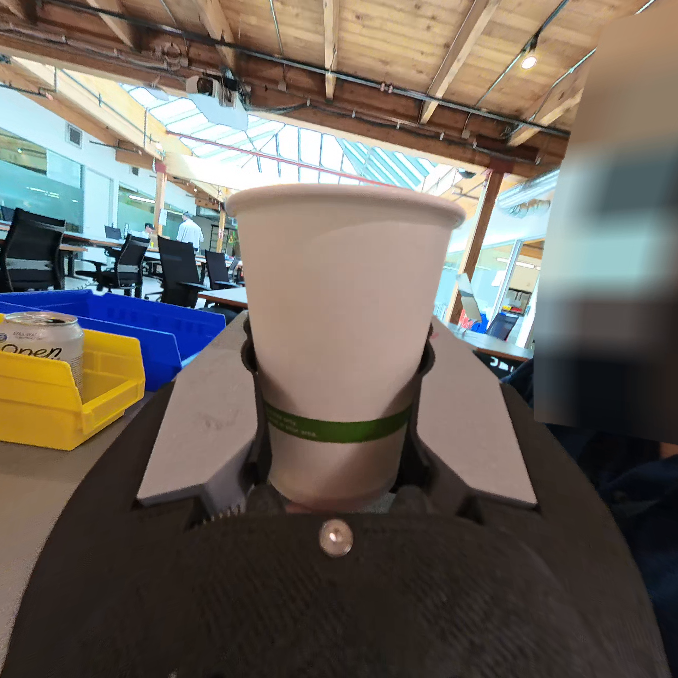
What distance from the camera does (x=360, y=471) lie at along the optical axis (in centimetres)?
10.5

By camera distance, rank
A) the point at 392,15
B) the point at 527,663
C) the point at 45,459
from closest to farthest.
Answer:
the point at 527,663
the point at 45,459
the point at 392,15

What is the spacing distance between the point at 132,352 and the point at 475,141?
480.1 cm

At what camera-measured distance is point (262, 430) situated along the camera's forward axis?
0.073 m

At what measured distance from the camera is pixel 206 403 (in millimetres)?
81

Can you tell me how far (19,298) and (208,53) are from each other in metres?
4.904

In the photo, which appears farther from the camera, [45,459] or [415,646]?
[45,459]

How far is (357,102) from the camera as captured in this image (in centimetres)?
375.8

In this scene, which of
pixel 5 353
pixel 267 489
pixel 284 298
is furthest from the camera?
pixel 5 353

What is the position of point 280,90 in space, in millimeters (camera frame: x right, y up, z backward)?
(-760, 3229, -3698)

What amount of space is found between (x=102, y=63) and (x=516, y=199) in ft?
18.976

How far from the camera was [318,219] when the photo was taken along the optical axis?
0.072 meters

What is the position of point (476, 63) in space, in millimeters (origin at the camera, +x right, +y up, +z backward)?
(1449, 2900, -2996)

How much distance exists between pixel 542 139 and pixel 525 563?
5.271 metres

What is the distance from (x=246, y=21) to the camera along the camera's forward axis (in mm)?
3075

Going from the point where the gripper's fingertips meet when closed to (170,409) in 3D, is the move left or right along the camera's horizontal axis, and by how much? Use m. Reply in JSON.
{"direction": "left", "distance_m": 0.047}

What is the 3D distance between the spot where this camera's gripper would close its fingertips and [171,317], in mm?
582

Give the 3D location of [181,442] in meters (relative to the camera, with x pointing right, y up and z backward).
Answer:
(-0.039, -0.026, -0.070)

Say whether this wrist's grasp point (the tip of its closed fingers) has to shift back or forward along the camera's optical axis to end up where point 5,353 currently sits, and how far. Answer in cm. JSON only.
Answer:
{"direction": "forward", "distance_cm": 10.6}

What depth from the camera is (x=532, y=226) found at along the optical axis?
445.1cm

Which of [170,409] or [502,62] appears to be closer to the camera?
[170,409]

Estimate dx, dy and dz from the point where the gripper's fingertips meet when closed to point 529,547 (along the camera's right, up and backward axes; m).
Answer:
(0.035, -0.053, 0.100)

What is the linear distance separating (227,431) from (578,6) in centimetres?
397.0

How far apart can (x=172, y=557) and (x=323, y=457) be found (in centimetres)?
5.9

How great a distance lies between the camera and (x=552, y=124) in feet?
11.514

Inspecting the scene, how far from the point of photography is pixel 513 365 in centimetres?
200.5

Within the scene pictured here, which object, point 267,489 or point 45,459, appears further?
point 45,459
